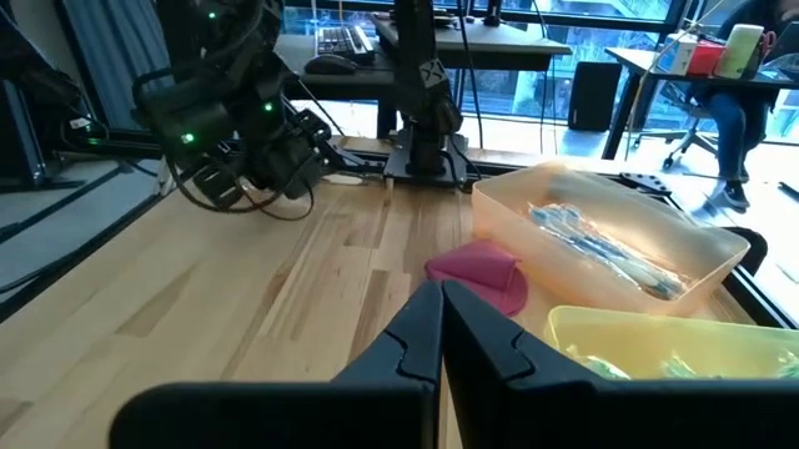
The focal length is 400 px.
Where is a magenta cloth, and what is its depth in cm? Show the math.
Position in the image: (478, 266)
Opposite edges: (444, 253), (527, 292)
Size in pixels = sqrt((527 - 444)**2 + (292 - 253)**2) = 92 px
Real size ~ 9.7 cm
Distance = focal length * real size / size in pixels = 400 * 9.7 / 92 = 42.2 cm
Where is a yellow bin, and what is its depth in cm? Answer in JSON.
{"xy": [728, 349], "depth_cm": 32.0}
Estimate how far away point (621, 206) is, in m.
0.55
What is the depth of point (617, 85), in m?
3.37
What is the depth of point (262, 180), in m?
0.48
